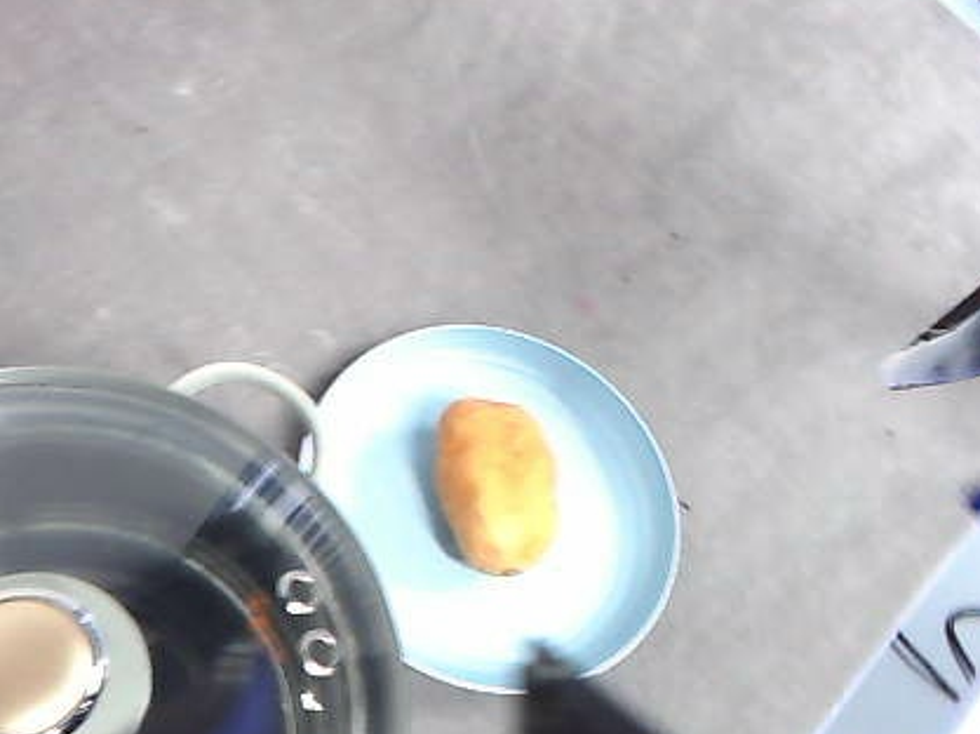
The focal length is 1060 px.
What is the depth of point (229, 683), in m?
0.114
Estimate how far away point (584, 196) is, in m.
0.670
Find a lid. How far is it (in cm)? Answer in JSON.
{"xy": [22, 624], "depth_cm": 30.0}
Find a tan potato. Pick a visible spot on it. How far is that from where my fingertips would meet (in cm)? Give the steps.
Where the fingertips would meet: at (390, 675), depth ≈ 13.3 cm
Tan potato: at (497, 469), depth ≈ 52.1 cm
Ahead = object depth - fingertip depth = 52.1 - 13.3 = 38.8 cm
Right of the fingertips ≈ 5.2 cm
Down from the fingertips ≈ -2.2 cm
Total distance = √(ahead² + right² + down²) = √(38.8² + 5.2² + (-2.2)²) = 39.2 cm
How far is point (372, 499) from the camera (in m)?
0.549
